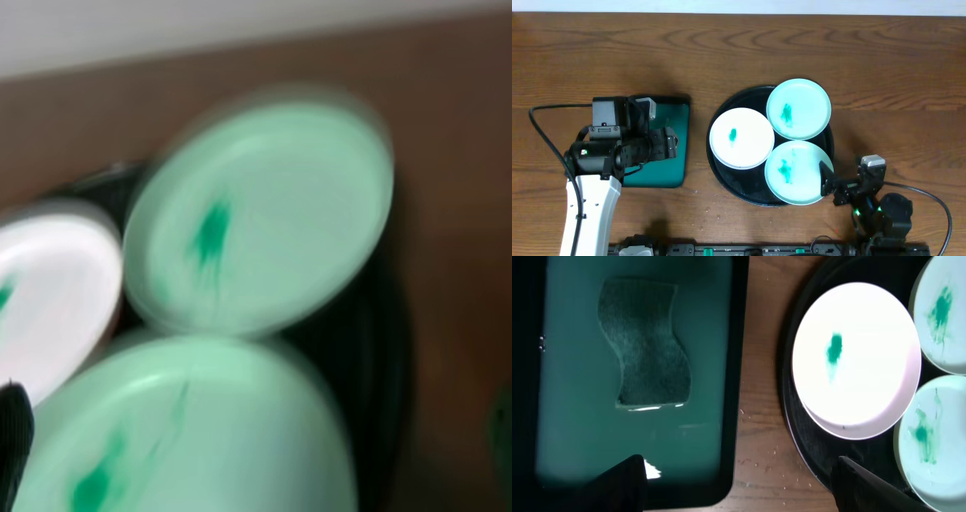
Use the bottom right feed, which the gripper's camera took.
the point at x=905, y=413 vs the wavy green sponge at x=649, y=344, which is further away the point at x=905, y=413
Please estimate how far the wavy green sponge at x=649, y=344 lies from the dark-green tray at x=704, y=361. 5.7 centimeters
Tell me the distance between the camera and the dark-green tray at x=704, y=361. 25.4 centimeters
Along the viewing direction, how far away is the point at x=683, y=496? 24.7 centimeters
